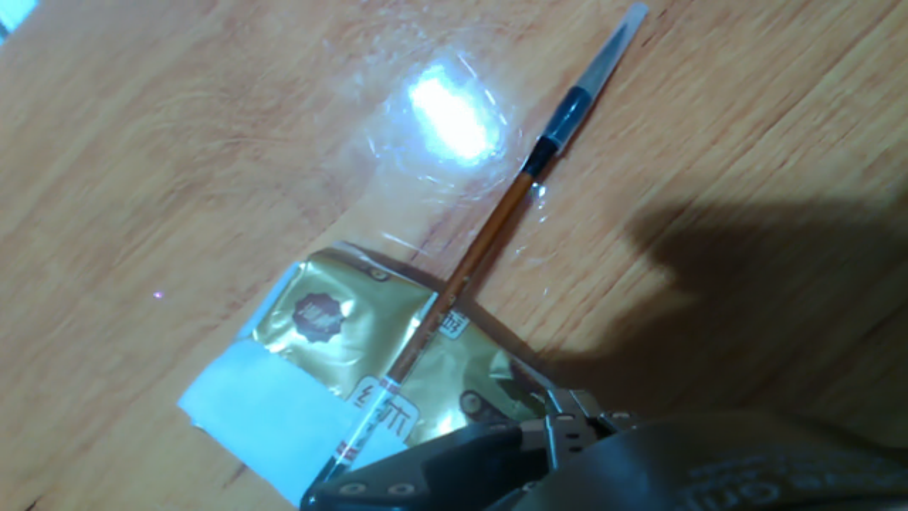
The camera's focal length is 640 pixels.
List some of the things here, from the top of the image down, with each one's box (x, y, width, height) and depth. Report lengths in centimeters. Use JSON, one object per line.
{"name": "brown calligraphy brush", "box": [301, 3, 347, 507], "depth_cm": 25.6}
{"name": "clear plastic wrapper", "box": [311, 50, 221, 227], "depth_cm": 28.4}
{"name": "gold foil packet", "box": [238, 244, 305, 202], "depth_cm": 24.6}
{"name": "white paper", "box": [179, 341, 227, 164], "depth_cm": 25.0}

